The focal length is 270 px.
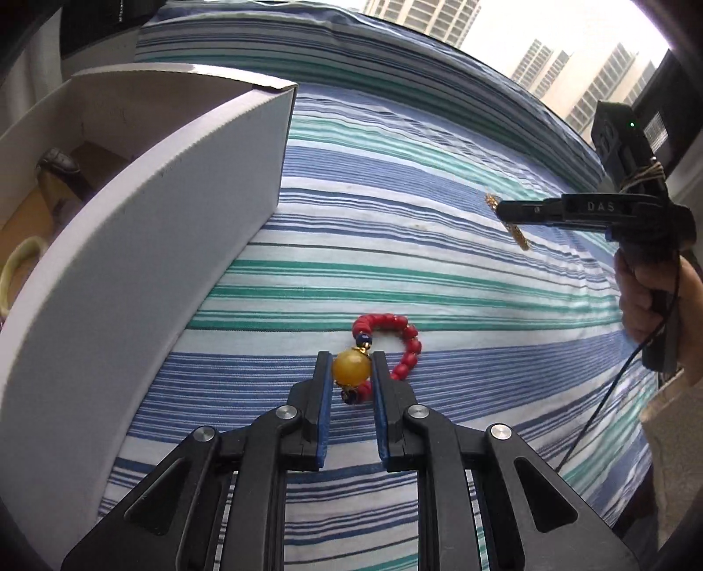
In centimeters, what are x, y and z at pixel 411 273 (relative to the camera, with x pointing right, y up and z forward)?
(4.8, 1.3, 20.3)

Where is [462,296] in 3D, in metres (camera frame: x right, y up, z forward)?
(0.093, -0.005, 0.208)

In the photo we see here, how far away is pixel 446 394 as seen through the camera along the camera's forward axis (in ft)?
0.539

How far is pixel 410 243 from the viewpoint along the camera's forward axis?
21.8cm

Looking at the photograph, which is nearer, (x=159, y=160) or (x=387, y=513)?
(x=159, y=160)

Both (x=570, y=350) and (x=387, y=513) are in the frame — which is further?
(x=570, y=350)

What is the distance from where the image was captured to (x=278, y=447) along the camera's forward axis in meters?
0.061

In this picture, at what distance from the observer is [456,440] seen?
0.206ft

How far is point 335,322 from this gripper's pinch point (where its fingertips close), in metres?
0.041

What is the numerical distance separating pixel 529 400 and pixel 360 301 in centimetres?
16.9

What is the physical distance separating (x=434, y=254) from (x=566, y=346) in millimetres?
192

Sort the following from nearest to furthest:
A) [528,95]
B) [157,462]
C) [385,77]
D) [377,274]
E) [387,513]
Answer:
[157,462]
[387,513]
[377,274]
[385,77]
[528,95]

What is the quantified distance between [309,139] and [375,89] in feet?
0.771

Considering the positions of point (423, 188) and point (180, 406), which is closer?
point (180, 406)

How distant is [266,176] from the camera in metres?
0.148

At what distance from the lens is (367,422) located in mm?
143

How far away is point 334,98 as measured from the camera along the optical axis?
1.053ft

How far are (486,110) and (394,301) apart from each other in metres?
0.487

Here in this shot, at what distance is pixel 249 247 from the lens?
0.573 ft

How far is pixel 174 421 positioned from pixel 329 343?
104 mm

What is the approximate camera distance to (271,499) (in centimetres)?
4.3

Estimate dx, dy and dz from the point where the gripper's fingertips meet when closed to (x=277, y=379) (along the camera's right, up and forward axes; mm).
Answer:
(-39, -14, 11)

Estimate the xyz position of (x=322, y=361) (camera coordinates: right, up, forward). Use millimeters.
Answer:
(-11, -28, 106)

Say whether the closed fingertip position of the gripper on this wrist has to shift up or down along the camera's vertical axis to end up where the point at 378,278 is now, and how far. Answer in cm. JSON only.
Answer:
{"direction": "up", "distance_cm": 4.4}

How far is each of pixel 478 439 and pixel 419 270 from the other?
0.154 meters

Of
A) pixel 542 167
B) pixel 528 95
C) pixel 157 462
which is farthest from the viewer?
pixel 542 167

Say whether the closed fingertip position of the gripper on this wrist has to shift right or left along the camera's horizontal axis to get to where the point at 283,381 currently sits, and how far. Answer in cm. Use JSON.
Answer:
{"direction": "left", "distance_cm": 3.7}
